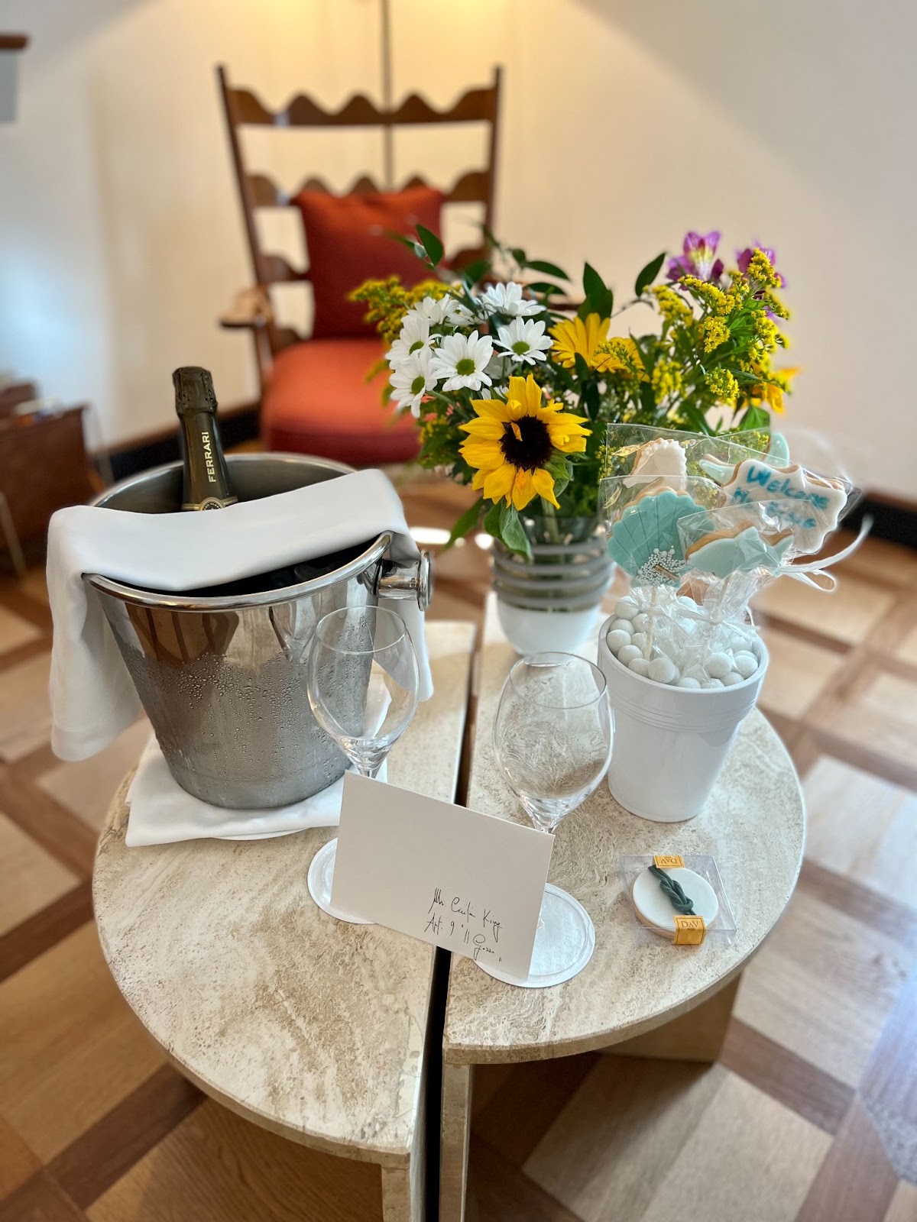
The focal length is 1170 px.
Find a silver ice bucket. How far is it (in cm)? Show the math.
Pixel: (244, 649)
Opposite edges: (229, 806), (258, 454)
Span in the image = sqrt((258 - 229)^2 + (806 - 454)^2) = 353 px
True span: about 23.1 cm
Distance = focal length * true span / span in the image = 1170 * 23.1 / 353 = 76.6 cm
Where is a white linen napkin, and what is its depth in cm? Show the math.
Pixel: (191, 566)
Opposite edges: (52, 647), (396, 493)
Span in the image = sqrt((396 - 52)^2 + (647 - 493)^2) = 377 px
True span: about 25.3 cm
Distance = focal length * true span / span in the image = 1170 * 25.3 / 377 = 78.5 cm
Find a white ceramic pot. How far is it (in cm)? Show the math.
Pixel: (672, 736)
Opposite edges: (635, 814), (759, 641)
Span in the image = sqrt((759 - 635)^2 + (814 - 641)^2) = 213 px
True span: about 14.6 cm
Distance = focal length * true span / span in the image = 1170 * 14.6 / 213 = 80.2 cm
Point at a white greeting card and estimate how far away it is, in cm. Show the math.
Pixel: (442, 873)
Opposite edges: (341, 824), (537, 919)
Span in the image = sqrt((537 - 341)^2 + (919 - 824)^2) = 218 px
True span: about 13.7 cm
Distance = focal length * true span / span in the image = 1170 * 13.7 / 218 = 73.5 cm
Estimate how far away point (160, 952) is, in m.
0.747
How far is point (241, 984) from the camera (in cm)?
73.0
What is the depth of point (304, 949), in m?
0.748
